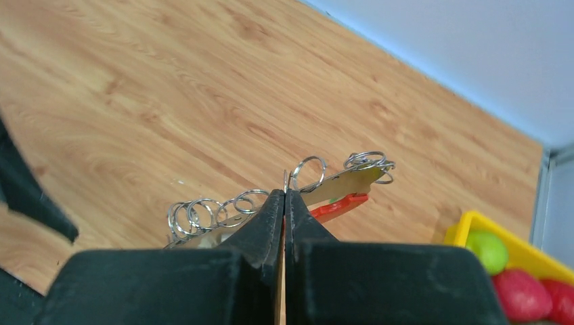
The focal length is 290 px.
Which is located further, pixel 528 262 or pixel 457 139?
pixel 457 139

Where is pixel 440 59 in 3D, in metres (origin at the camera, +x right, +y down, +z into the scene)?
(0.343, -0.223, 0.632)

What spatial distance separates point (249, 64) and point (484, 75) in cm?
49.5

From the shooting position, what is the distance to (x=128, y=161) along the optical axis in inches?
17.65

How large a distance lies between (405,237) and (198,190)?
0.351 meters

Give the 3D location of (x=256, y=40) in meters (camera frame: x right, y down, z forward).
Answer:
(-0.056, -0.245, 0.594)

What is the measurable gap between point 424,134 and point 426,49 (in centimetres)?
19.6

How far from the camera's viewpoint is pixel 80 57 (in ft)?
1.642

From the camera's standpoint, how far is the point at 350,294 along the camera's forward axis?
31 millimetres

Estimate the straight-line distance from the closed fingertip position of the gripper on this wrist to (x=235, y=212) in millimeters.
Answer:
314

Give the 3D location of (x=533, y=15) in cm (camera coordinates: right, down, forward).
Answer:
(42.7, -24.8, 49.4)

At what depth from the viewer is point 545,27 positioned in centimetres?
49.7

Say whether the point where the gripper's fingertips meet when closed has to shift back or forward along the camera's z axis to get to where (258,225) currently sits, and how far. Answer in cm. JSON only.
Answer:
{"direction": "back", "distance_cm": 5.4}

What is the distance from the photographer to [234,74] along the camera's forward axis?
550 millimetres

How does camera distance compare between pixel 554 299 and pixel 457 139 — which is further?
pixel 457 139

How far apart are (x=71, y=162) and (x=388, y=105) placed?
57.1 centimetres

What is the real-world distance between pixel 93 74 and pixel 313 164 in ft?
1.344

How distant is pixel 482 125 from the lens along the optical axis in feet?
2.062

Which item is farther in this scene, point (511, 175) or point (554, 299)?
point (511, 175)

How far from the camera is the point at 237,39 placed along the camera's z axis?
0.585 meters

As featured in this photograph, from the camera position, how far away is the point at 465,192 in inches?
21.72

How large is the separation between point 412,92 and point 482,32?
0.161m

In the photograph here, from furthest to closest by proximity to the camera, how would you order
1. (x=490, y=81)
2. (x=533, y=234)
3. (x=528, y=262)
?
(x=490, y=81), (x=533, y=234), (x=528, y=262)

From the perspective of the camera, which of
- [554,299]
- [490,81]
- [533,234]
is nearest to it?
[554,299]

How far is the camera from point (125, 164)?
0.445 meters

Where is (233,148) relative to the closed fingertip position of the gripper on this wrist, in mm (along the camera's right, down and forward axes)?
(-79, -39, 342)

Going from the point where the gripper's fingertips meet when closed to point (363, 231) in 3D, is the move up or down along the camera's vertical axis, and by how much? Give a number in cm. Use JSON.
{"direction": "down", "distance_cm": 10.0}
